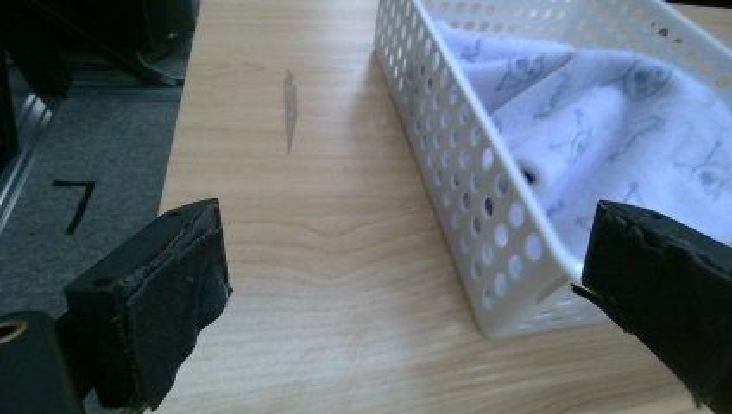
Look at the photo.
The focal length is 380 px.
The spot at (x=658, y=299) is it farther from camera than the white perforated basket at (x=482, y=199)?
no
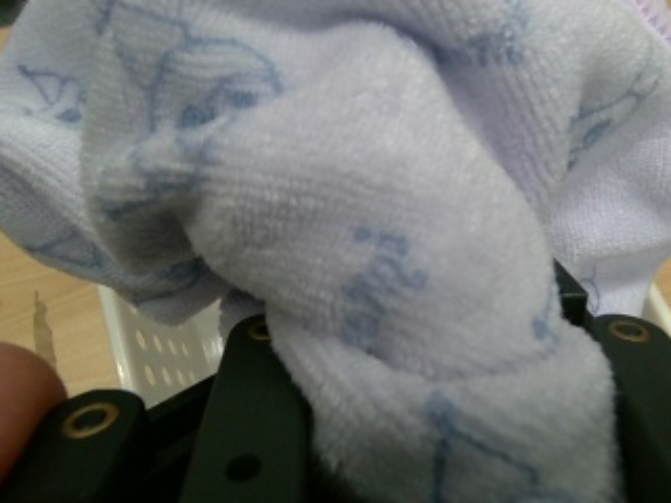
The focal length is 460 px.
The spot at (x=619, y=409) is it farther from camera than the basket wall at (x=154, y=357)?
no
